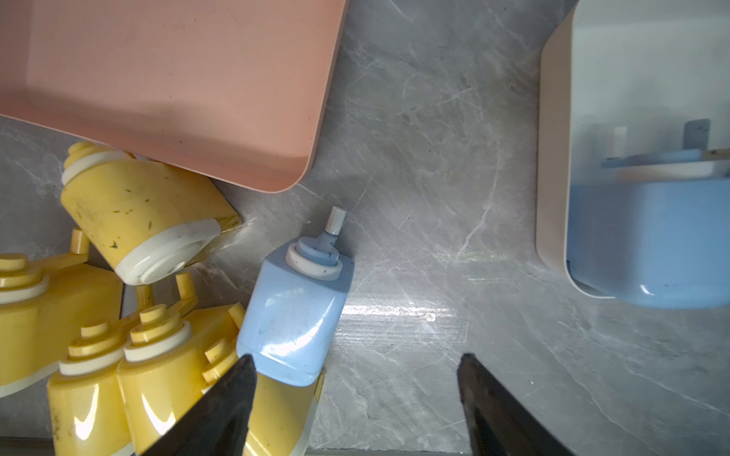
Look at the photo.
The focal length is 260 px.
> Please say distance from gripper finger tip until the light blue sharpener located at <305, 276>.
~63 mm
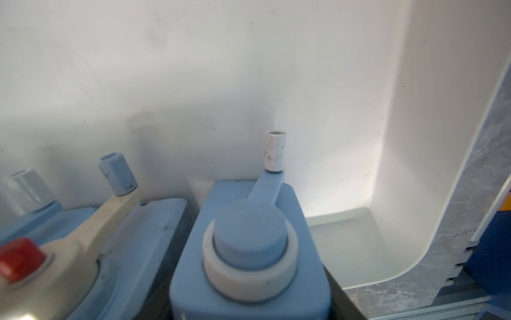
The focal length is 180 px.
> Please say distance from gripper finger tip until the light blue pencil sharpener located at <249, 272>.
~43 mm
